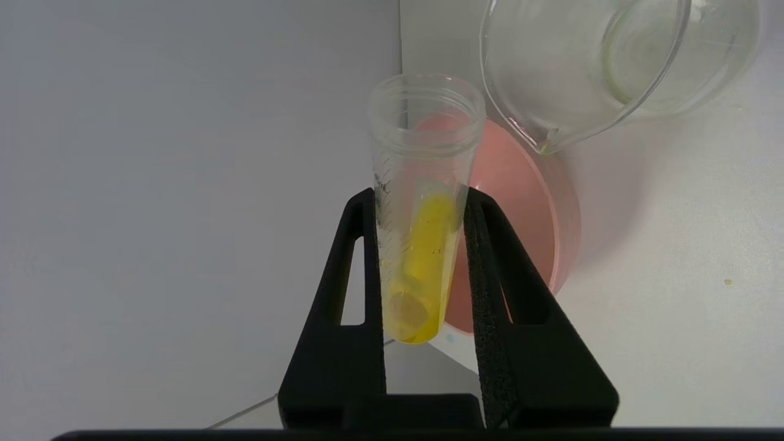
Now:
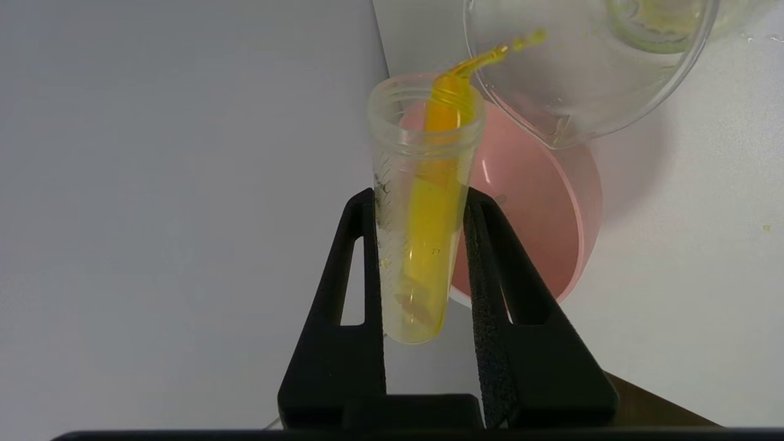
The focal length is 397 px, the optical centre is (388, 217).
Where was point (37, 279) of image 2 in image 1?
[29, 201]
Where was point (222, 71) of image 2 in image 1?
[256, 60]
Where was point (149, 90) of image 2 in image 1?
[187, 58]
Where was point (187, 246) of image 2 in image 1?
[181, 210]
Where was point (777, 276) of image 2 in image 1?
[734, 332]
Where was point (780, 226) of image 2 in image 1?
[739, 281]
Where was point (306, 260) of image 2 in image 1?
[290, 257]
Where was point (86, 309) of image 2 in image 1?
[65, 244]
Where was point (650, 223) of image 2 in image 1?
[623, 270]
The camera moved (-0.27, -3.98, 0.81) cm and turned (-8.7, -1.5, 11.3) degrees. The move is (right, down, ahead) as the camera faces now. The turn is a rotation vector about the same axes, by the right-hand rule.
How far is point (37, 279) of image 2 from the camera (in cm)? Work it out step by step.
Match in image 1: (29, 201)
Lens distortion: small
With the camera's turn undone = (29, 201) rotated by (8.7, 1.5, -11.3) degrees = (44, 210)
Shift in y = 210 − 279 = -69 px
Pixels from centre = 210 − 217 = -7 px
Depth = (focal length × move down − pixels from centre × move ahead) ÷ shift = (397 × (-3.98) − (-7) × 0.81) ÷ (-69) = (-1580.06 − (-5.67)) ÷ (-69) = -1574.39 ÷ (-69) = 22.8 cm
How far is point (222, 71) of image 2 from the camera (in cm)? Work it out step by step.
Match in image 1: (256, 60)
Lens distortion: small
With the camera's turn undone = (256, 60) rotated by (8.7, 1.5, -11.3) degrees = (223, 18)
Shift in y = 18 − 71 = -53 px
Pixels from centre = 18 − 217 = -199 px
Depth = (focal length × move down − pixels from centre × move ahead) ÷ shift = (397 × (-3.98) − (-199) × 0.81) ÷ (-53) = (-1580.06 − (-161.19)) ÷ (-53) = -1418.87 ÷ (-53) = 26.8 cm
